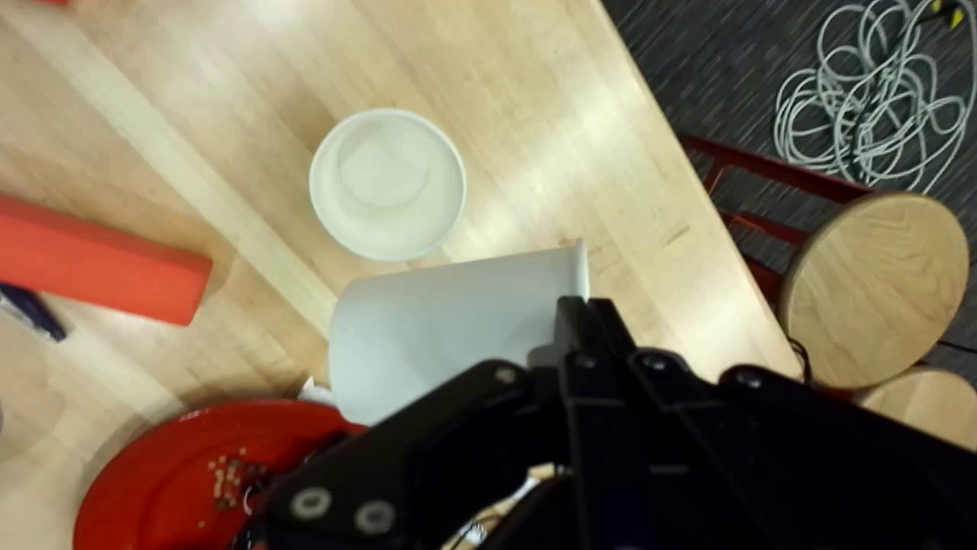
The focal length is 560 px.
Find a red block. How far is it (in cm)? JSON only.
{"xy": [100, 260], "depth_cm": 31.0}
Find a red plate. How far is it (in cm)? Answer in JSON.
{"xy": [146, 470], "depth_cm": 38.4}
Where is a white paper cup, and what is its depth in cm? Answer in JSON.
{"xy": [443, 329], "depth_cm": 16.9}
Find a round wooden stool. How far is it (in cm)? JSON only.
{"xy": [878, 290], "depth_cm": 90.3}
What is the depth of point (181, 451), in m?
0.387
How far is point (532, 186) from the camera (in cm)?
38.9
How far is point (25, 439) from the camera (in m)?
0.379
